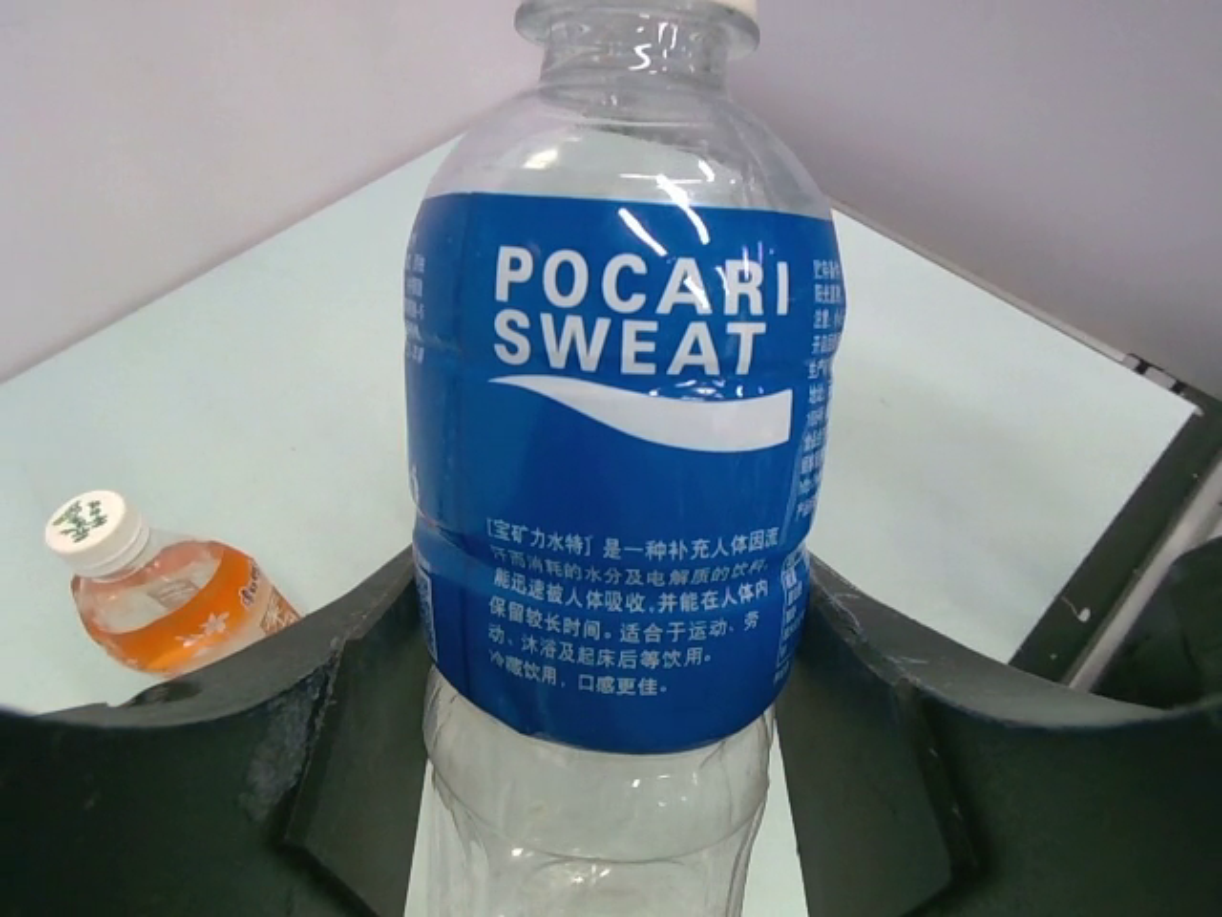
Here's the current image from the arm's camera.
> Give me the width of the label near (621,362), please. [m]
0.057
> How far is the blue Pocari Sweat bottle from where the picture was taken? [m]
0.083
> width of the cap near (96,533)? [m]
0.033
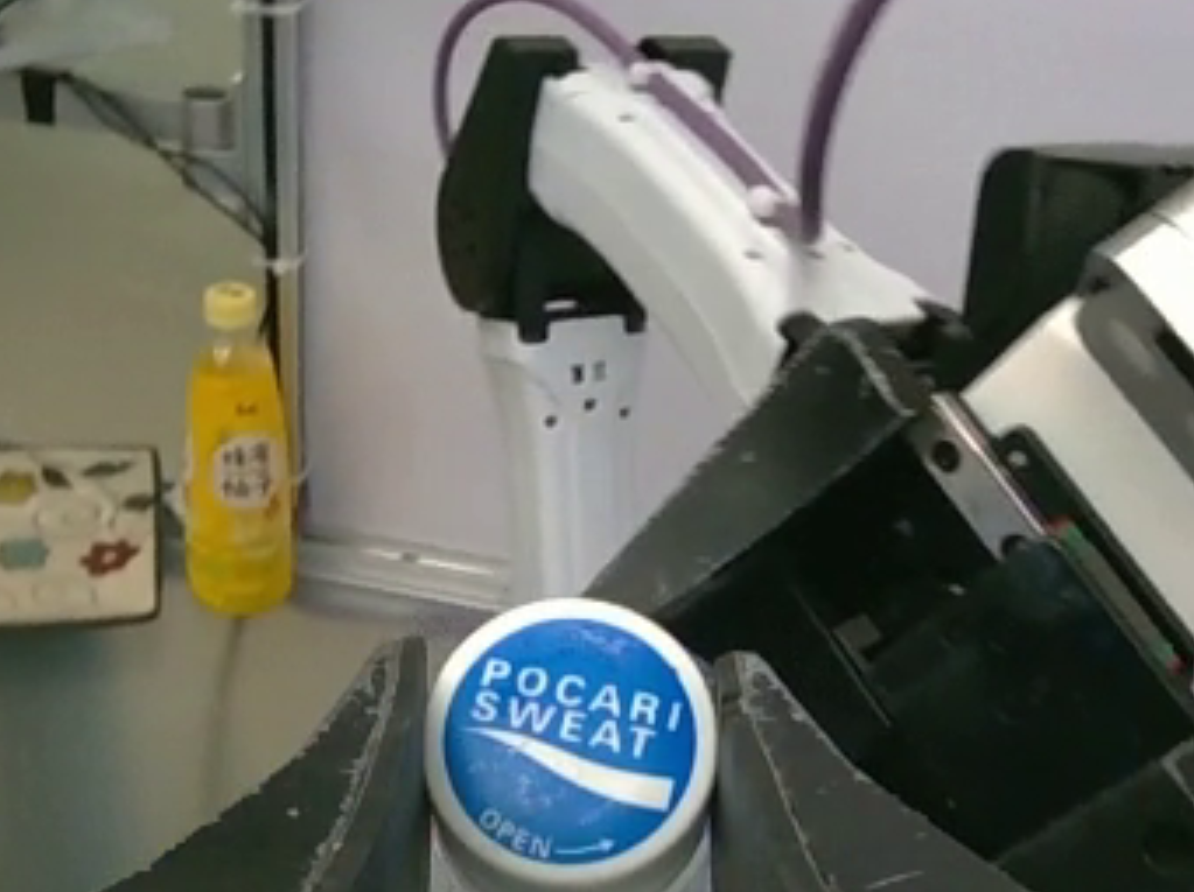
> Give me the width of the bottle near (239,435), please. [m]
0.057
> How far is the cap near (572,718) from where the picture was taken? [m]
0.117
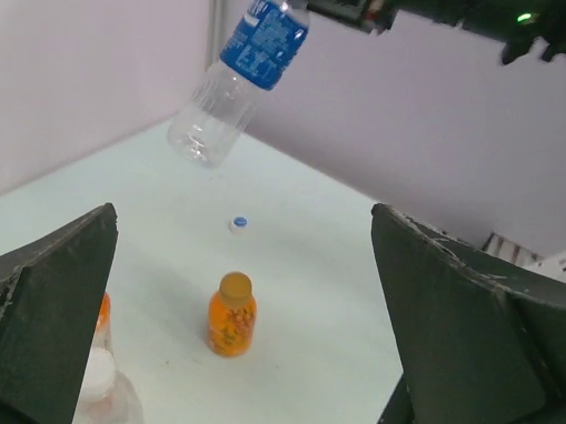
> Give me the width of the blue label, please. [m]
0.058
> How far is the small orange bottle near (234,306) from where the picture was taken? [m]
0.529
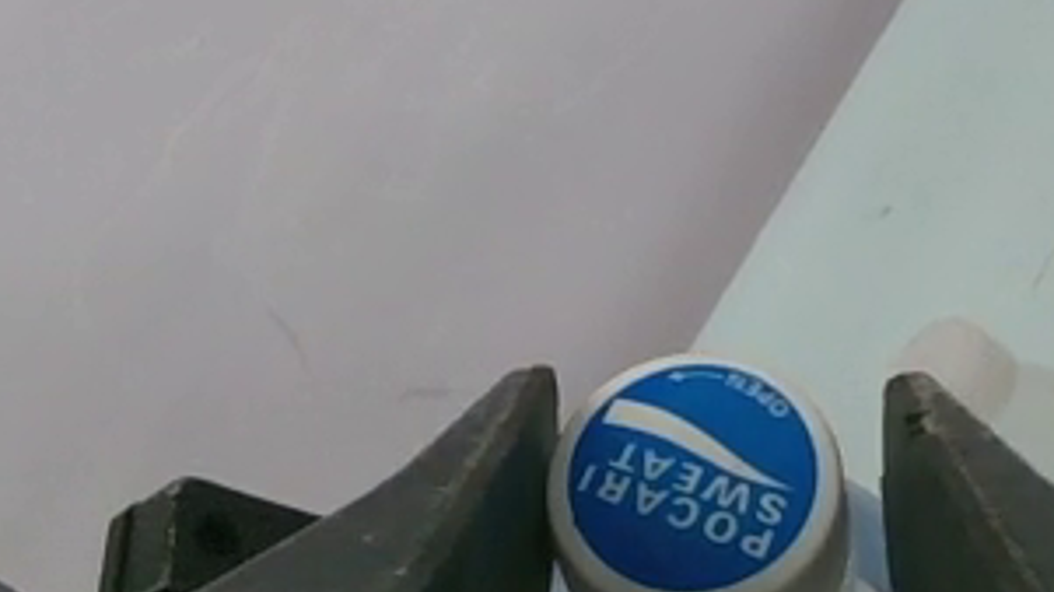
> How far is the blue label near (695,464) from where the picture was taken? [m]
0.134
